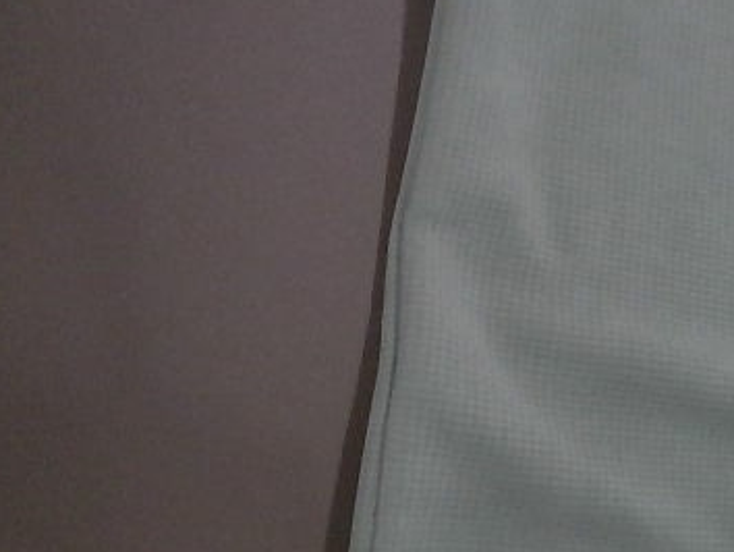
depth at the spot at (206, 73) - 8.3 in
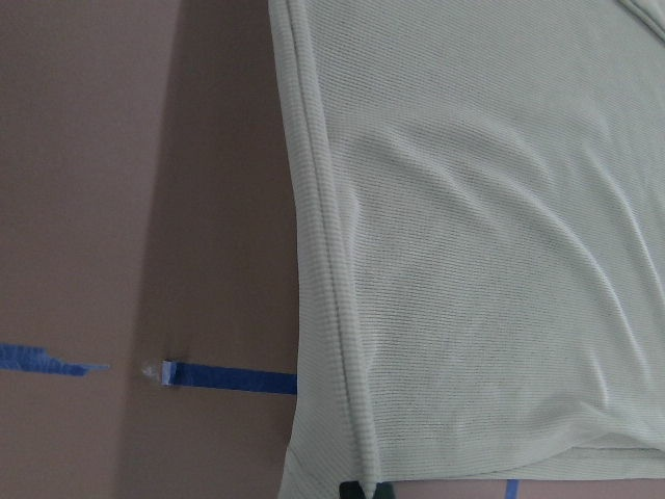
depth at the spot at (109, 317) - 8.1 in
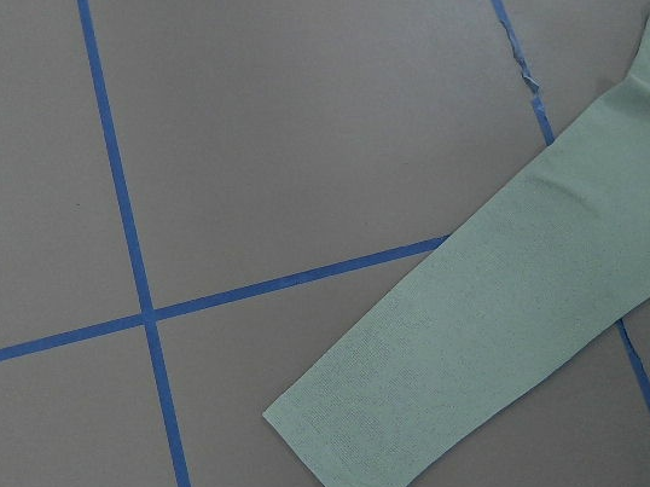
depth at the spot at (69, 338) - 18.1 in
